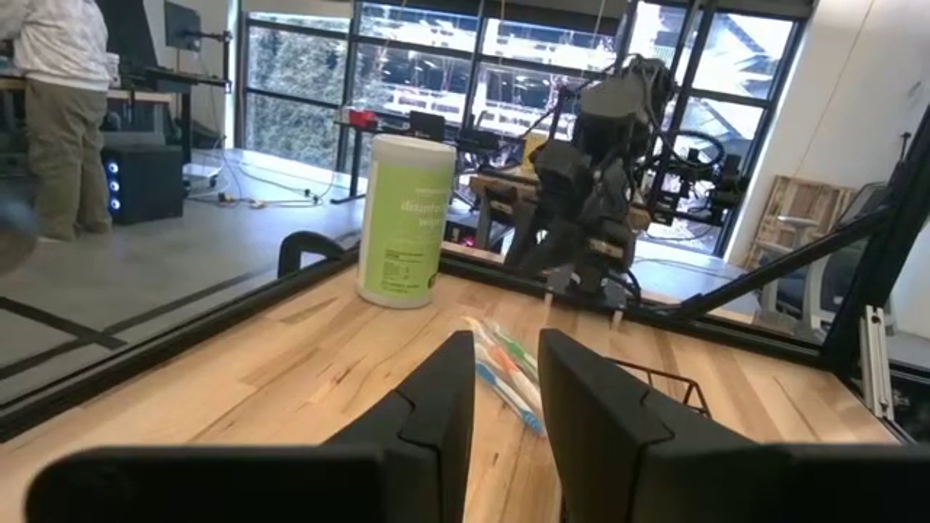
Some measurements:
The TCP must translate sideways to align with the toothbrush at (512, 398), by 3.2 cm right.
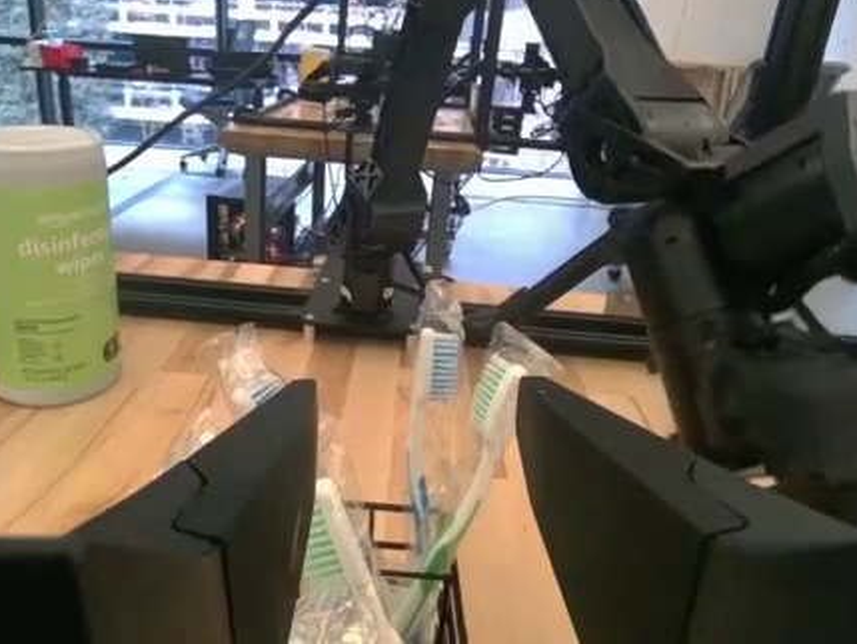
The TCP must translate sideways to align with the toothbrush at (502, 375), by 3.8 cm right.
